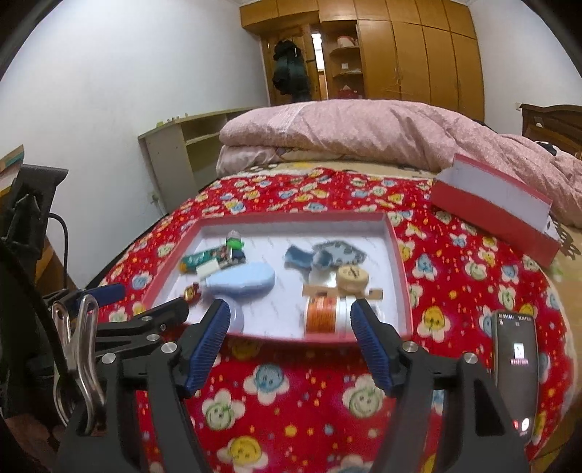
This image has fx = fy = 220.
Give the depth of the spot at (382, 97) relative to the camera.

roughly 204.7 cm

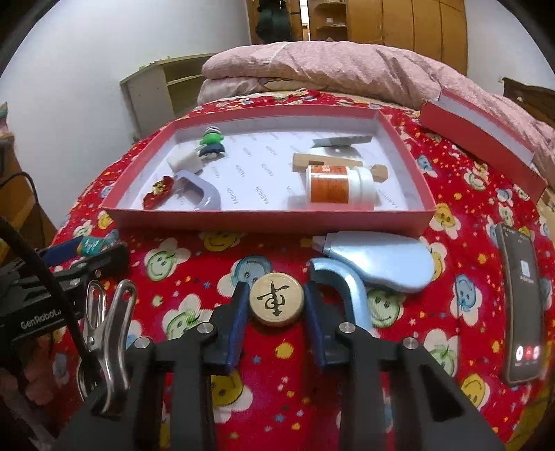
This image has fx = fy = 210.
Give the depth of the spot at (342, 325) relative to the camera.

roughly 7.7 cm

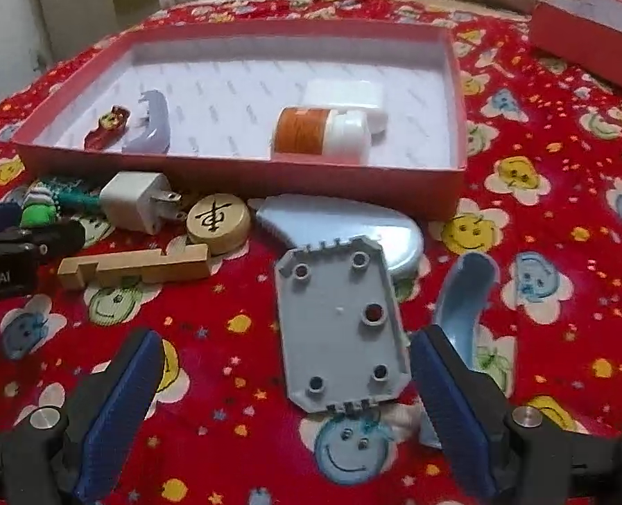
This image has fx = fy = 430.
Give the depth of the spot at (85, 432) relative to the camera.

roughly 7.0 cm

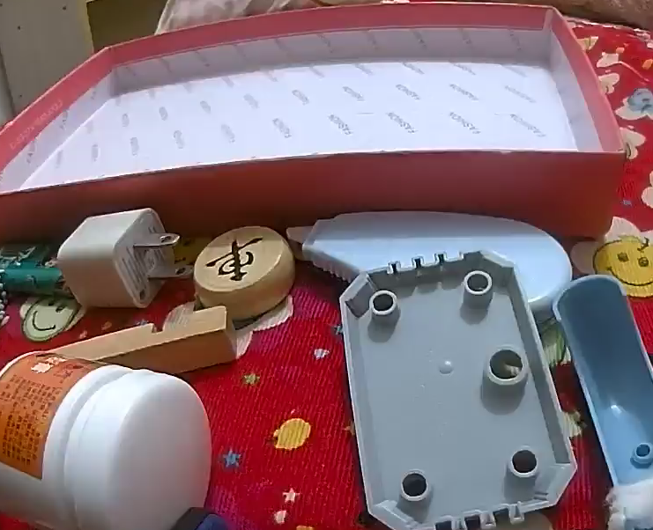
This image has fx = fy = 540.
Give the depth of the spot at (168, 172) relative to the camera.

roughly 16.5 cm

